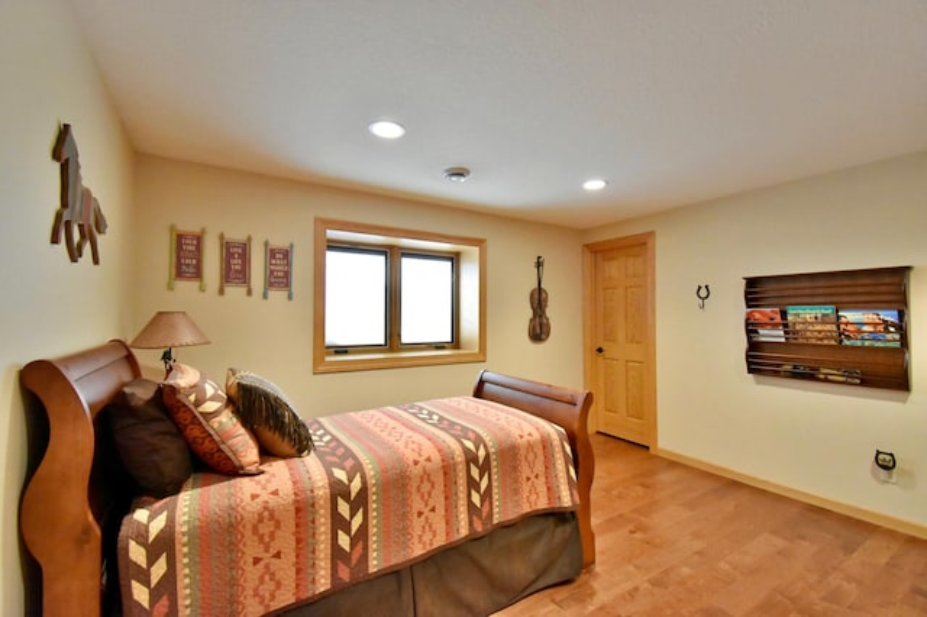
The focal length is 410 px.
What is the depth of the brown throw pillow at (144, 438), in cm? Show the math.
Opposite edges: (122, 386), (173, 495)
Actual span ~ 38.9 cm
Apparent span = sqrt((173 - 122)**2 + (495 - 386)**2) = 120 px
Depth = focal length * actual span / apparent span = 410 * 38.9 / 120 = 132.9 cm
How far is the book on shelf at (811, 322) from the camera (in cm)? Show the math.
Opposite edges: (787, 325), (837, 325)
Actual span ~ 35.3 cm
Apparent span = 837 - 787 = 50 px
Depth = focal length * actual span / apparent span = 410 * 35.3 / 50 = 289.5 cm
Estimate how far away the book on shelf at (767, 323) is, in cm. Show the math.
Opposite edges: (746, 326), (784, 326)
Actual span ~ 28.5 cm
Apparent span = 784 - 746 = 38 px
Depth = focal length * actual span / apparent span = 410 * 28.5 / 38 = 307.5 cm
